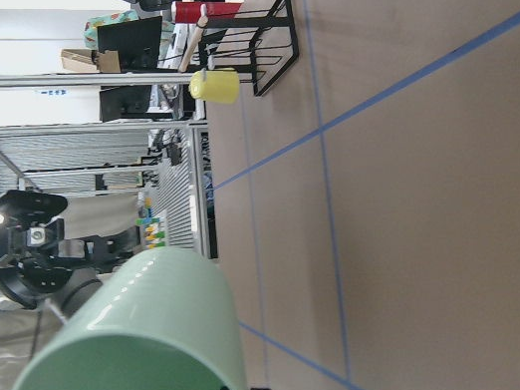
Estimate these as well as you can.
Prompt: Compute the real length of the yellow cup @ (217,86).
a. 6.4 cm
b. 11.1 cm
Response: b. 11.1 cm

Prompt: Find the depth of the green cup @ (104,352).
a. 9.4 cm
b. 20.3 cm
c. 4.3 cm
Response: b. 20.3 cm

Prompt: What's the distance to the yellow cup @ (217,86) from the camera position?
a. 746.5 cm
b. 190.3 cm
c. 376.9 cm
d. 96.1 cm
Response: d. 96.1 cm

